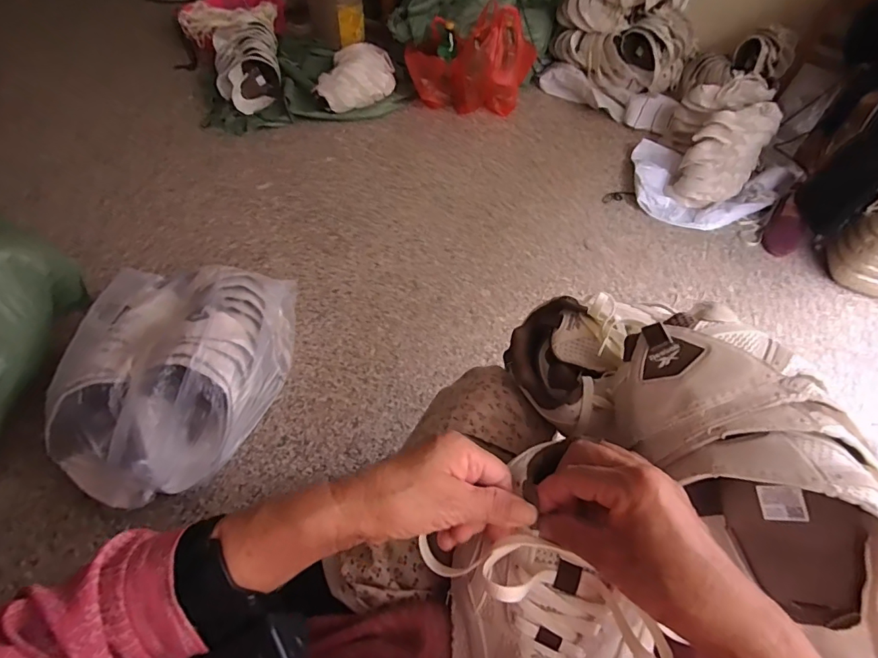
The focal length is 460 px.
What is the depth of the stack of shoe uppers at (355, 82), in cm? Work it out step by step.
Edges: (316, 94), (389, 57)
Physical span ≈ 28.5 cm
Span in the image = sqrt((389 - 316)^2 + (94 - 57)^2) = 82 px
Distance from the camera = focal length * physical span / span in the image = 460 * 28.5 / 82 = 159.9 cm
